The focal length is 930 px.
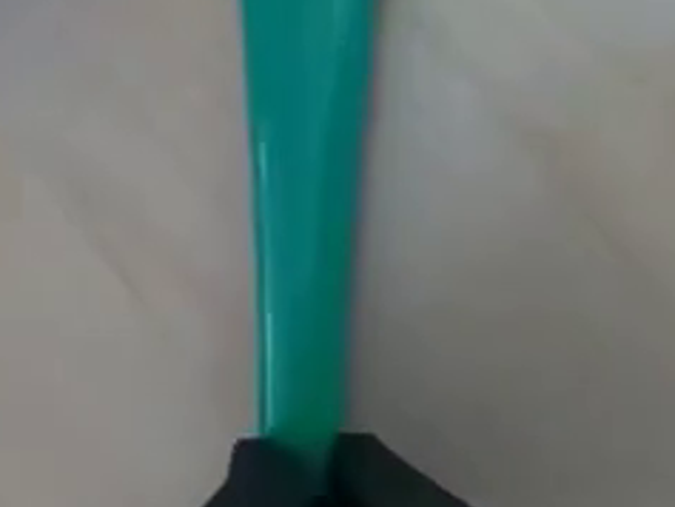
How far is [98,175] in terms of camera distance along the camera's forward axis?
0.111 m

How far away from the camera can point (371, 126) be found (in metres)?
0.103

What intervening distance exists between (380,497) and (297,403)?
1.9cm

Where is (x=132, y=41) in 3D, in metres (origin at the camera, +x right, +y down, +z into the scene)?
(-0.024, -0.025, 0.109)

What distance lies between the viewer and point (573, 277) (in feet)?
0.326

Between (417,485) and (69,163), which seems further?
(69,163)

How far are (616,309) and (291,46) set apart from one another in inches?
1.72

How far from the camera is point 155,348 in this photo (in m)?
0.111

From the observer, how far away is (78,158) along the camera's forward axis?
0.112 meters

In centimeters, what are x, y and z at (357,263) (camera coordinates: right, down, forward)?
(0.2, 0.1, 10.4)

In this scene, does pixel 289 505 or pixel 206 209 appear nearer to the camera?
pixel 289 505

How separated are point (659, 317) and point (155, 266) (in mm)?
56

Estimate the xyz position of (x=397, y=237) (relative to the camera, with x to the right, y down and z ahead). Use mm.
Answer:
(6, -2, 103)

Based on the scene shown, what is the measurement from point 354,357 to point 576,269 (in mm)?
26

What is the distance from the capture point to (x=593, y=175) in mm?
98

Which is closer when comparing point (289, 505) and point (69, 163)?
point (289, 505)

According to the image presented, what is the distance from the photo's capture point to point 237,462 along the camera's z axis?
0.302 ft

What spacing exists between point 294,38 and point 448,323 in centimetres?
3.5

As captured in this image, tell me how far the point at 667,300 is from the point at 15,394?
7.8 cm

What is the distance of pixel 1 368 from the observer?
0.381ft

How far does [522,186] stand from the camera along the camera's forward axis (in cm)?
10.0
